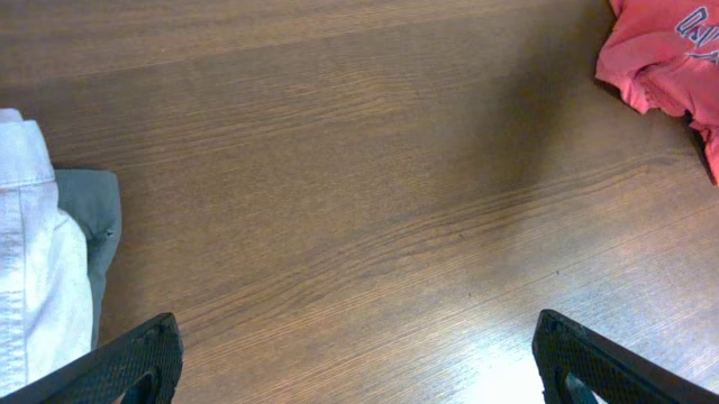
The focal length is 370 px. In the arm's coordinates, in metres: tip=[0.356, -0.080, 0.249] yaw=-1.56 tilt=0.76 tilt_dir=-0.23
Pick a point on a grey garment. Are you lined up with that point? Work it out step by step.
Grey garment: at (88, 190)
Spot straight below the gripper: (297, 311)
Offset right in the picture ≈ -0.179 m
Offset up in the picture ≈ 0.096 m
Picture right, in the arm's axes = (cos(yaw), sin(yaw)) = (cos(-1.56), sin(-1.56)) = (0.011, -1.000)
Picture up, in the arm's axes = (-sin(yaw), cos(yaw)) = (1.000, 0.011)
Move = offset right × picture right + offset up × picture up = -0.179 × (0.011, -1.000) + 0.096 × (1.000, 0.011) = (0.094, 0.180) m
Target = tip + move = (0.356, -0.080) + (0.094, 0.180) = (0.450, 0.100) m
Length of the move = √(0.094² + 0.180²) = 0.203 m
Lined up (within 0.02 m)? 0.203 ≥ 0.02, so no
